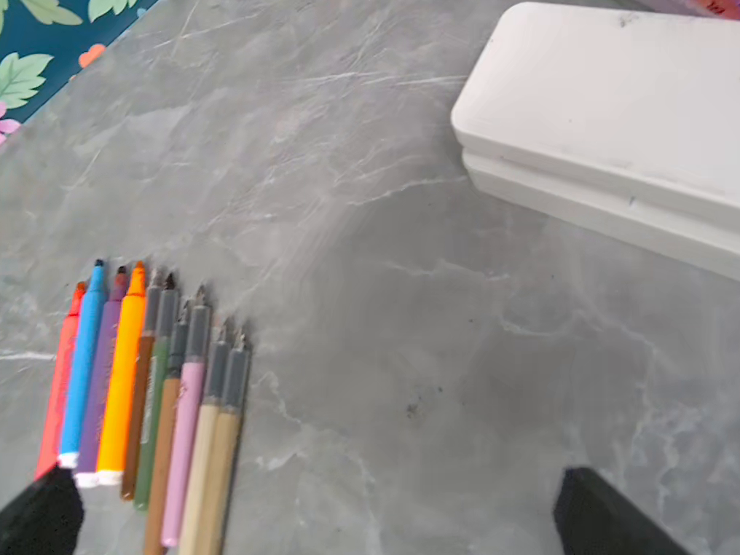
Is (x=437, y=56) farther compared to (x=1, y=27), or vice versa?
(x=1, y=27)

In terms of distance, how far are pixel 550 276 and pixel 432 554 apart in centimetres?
11.7

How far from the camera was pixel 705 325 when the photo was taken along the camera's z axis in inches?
8.04

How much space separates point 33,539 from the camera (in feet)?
0.26

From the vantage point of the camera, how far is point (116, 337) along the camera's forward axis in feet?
0.94

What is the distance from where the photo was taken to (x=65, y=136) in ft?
1.35

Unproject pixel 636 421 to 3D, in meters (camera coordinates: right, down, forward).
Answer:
(0.096, 0.048, 0.202)

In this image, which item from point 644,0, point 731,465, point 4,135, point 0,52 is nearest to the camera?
point 731,465

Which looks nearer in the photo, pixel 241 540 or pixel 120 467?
pixel 241 540

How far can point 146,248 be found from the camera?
12.73 inches

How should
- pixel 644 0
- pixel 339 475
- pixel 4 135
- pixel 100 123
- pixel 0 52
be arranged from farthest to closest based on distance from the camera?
pixel 4 135
pixel 0 52
pixel 100 123
pixel 644 0
pixel 339 475

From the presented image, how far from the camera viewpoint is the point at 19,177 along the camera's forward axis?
1.364ft

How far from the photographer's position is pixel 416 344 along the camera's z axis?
0.24 m

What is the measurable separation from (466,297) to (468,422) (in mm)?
51

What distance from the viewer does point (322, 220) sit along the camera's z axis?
28.1 cm

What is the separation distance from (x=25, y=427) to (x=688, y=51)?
396mm

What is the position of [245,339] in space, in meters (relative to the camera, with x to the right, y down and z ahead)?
(-0.070, 0.031, 0.272)

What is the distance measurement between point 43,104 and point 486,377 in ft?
1.71

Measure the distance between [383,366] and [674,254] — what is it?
0.418 ft

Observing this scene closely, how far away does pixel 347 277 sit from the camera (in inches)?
10.38

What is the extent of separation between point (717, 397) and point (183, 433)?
0.23 metres

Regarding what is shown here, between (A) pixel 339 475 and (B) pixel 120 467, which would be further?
(B) pixel 120 467

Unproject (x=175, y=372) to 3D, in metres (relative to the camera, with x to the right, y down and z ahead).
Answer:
(-0.109, 0.049, 0.270)
